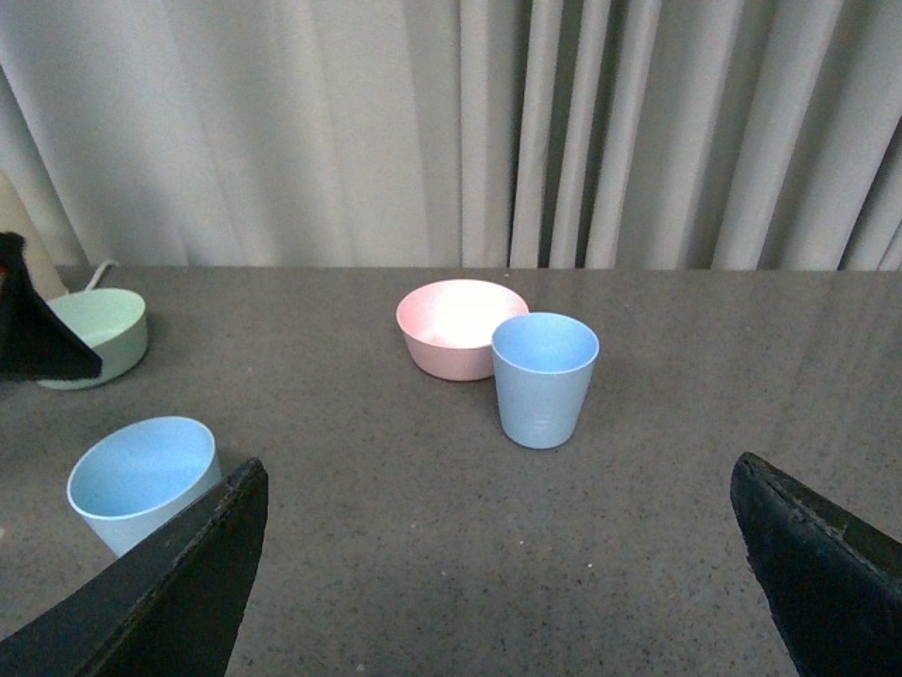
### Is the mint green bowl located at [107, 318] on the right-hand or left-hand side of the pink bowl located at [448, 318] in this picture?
Left

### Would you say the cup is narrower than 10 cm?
Yes

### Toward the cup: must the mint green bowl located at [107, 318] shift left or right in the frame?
Right

